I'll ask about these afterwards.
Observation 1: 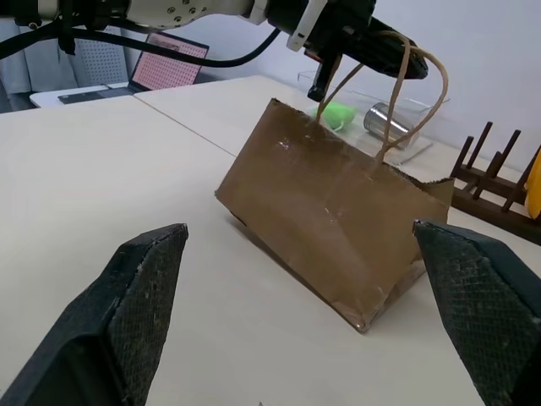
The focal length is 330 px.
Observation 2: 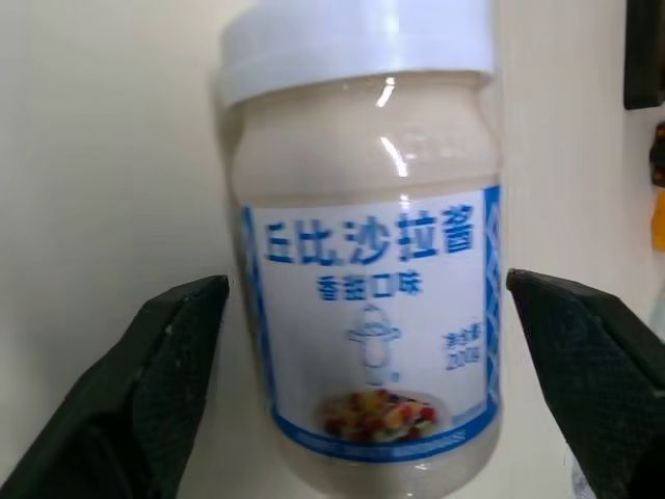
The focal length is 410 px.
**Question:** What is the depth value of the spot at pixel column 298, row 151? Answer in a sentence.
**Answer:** The z-distance from the camera to the spot at pixel column 298, row 151 is 7.3 cm.

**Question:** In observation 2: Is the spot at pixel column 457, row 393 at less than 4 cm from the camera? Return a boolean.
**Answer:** false

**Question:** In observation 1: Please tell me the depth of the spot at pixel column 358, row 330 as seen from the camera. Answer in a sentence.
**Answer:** The spot at pixel column 358, row 330 sits 27.6 cm from the camera.

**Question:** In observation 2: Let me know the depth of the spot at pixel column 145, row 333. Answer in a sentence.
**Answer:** The distance between the lens and the spot at pixel column 145, row 333 is 6.7 cm.

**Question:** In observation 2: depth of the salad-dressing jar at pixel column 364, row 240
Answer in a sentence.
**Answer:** The salad-dressing jar at pixel column 364, row 240 sits 7.1 cm from the camera.

